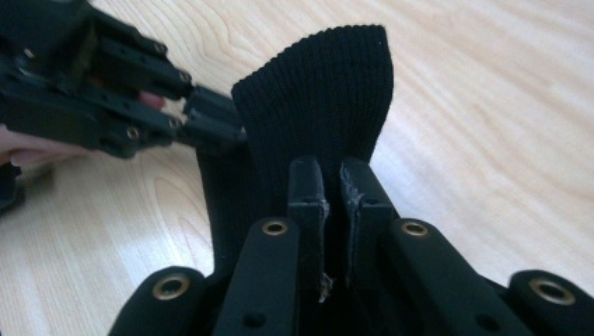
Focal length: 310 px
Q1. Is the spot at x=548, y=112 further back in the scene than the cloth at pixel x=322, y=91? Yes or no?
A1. yes

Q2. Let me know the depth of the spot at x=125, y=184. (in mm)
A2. 228

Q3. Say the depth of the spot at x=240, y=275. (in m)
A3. 0.058

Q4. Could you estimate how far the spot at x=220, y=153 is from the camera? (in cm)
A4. 18.9

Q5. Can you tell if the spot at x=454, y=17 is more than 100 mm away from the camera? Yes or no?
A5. yes

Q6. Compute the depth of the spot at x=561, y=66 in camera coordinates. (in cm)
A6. 24.1

